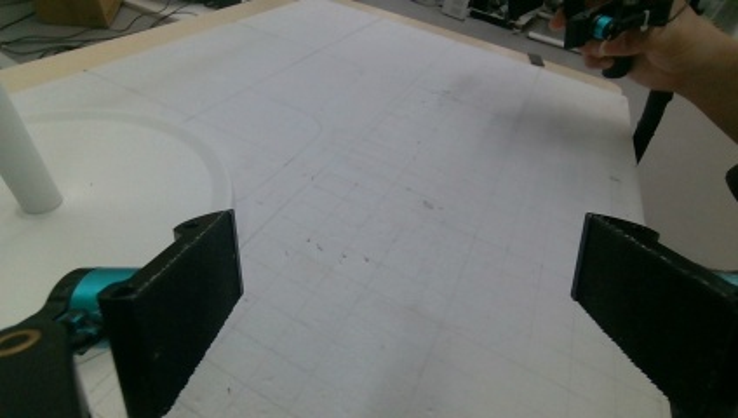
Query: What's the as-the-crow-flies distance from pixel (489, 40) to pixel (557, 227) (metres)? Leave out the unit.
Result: 2.712
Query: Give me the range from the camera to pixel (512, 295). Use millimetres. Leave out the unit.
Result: 236
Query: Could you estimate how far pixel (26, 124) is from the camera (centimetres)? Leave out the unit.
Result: 26.6
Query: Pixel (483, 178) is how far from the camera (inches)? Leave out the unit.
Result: 12.8
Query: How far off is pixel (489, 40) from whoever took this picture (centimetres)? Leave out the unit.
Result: 262.8
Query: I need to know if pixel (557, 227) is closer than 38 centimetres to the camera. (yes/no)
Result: Yes
